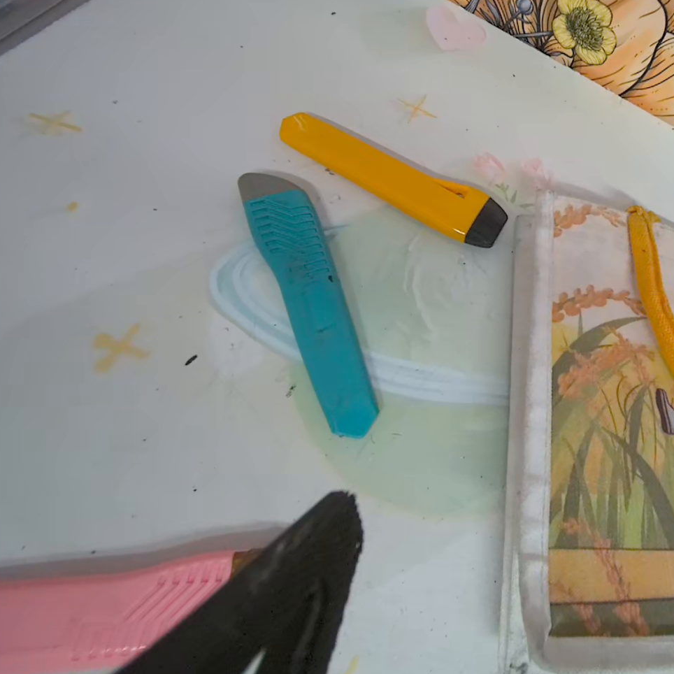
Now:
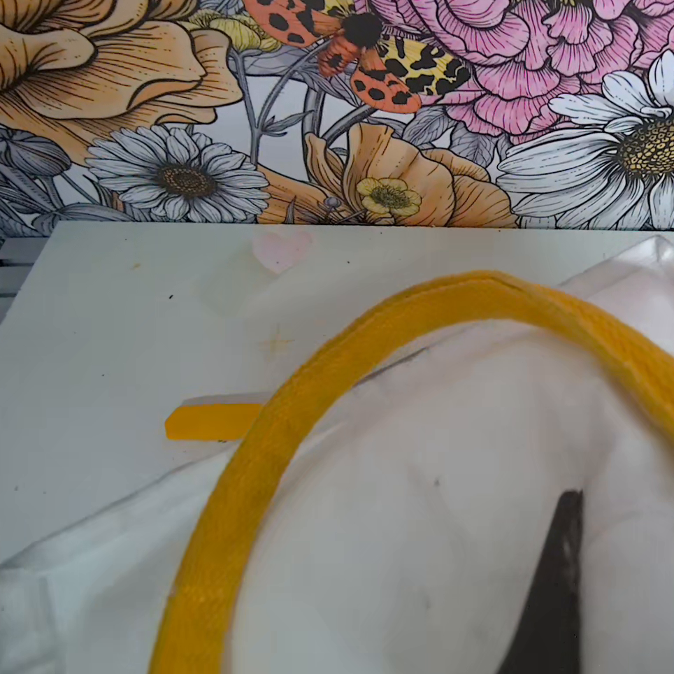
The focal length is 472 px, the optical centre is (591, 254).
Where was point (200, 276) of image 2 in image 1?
[366, 11]
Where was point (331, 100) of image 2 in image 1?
out of view
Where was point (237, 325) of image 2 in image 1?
[384, 74]
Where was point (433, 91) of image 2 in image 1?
out of view
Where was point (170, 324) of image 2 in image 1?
[320, 38]
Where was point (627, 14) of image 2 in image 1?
out of view
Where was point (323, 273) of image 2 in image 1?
[486, 73]
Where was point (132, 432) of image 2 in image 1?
[241, 117]
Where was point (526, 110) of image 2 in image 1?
out of view
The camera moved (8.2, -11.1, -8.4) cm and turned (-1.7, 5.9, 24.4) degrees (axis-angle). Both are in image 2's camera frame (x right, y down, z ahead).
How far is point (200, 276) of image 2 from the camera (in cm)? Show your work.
In image 1: (366, 11)
Lens distortion: small, but non-square pixels can throw off triangulation
Depth ≈ 42.6 cm
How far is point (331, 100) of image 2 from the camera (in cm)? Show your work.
In image 1: out of view, so can't triangulate
Depth ≈ 37.7 cm
